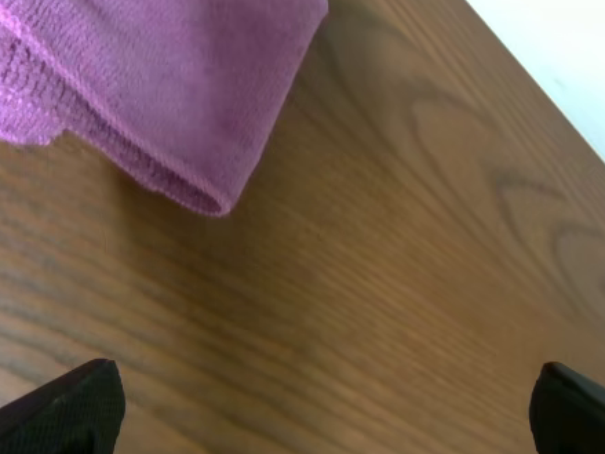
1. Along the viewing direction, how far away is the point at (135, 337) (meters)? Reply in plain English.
The range from the camera to the point at (135, 337) is 0.218 m.
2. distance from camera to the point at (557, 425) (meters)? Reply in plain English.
Seen from the camera, the point at (557, 425) lies at a depth of 0.083 m.
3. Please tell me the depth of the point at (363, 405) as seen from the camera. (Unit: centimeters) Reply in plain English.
From where the picture was taken, the point at (363, 405) is about 28.5 cm away.
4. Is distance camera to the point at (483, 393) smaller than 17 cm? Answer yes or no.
No
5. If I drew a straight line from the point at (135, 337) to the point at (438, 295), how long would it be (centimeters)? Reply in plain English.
Measured in 3D, the distance from the point at (135, 337) to the point at (438, 295) is 20.3 cm.
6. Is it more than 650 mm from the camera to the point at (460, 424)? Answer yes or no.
No
